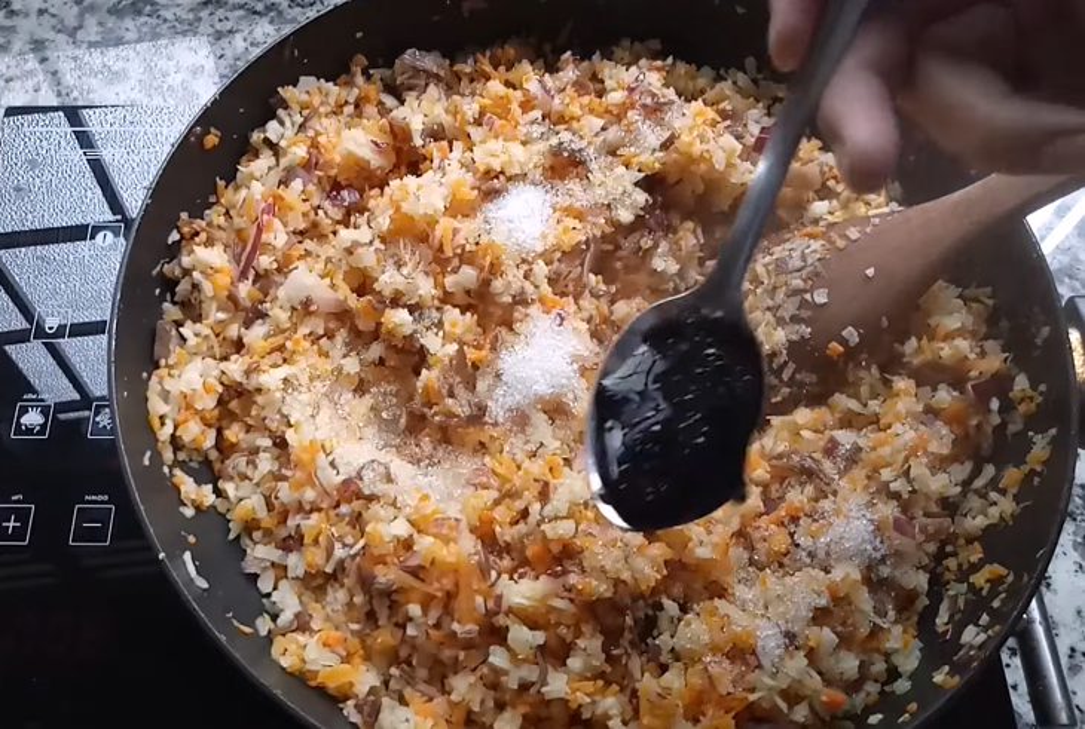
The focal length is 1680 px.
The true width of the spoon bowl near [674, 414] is 4 centimeters.
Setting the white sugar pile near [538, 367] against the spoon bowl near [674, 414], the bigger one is the spoon bowl.
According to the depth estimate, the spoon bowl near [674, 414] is 42 centimeters from the camera.
